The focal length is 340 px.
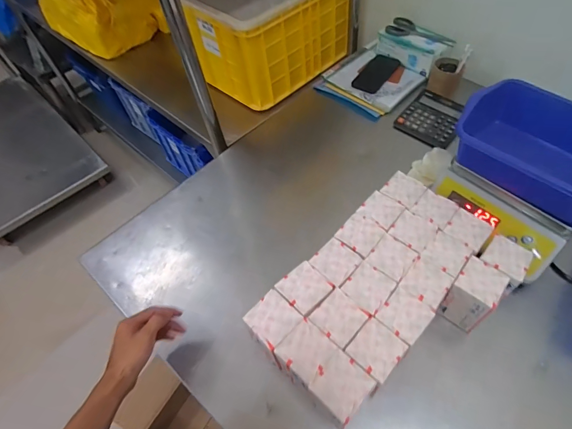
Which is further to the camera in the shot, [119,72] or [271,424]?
[119,72]

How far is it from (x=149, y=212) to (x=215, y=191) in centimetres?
14.5

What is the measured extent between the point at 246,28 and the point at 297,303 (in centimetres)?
72.3

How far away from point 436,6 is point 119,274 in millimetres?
1201

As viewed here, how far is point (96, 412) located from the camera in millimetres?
466

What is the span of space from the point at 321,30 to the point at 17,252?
1.794 m

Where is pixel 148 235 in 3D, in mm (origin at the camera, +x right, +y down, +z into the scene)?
(-283, 44, 757)

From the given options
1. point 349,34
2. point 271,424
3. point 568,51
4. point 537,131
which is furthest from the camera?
point 349,34

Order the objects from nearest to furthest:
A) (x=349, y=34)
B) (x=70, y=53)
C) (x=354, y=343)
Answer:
(x=354, y=343) < (x=349, y=34) < (x=70, y=53)

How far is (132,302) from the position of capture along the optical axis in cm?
68.6

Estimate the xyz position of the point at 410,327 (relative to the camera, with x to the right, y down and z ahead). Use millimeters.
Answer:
(181, 164, 480)

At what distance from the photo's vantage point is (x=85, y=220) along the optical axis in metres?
2.046

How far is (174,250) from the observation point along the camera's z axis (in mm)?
737

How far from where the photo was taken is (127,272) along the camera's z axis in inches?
28.14

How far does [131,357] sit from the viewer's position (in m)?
0.504

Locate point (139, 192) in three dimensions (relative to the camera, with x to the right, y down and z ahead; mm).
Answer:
(-842, -130, 2121)

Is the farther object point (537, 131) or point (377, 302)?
point (537, 131)

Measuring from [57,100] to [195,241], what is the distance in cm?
217.4

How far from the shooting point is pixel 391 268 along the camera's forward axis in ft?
1.750

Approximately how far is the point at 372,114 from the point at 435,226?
455mm

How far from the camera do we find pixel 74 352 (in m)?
1.750

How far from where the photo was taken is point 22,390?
1632 millimetres

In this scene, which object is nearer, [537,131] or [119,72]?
[537,131]
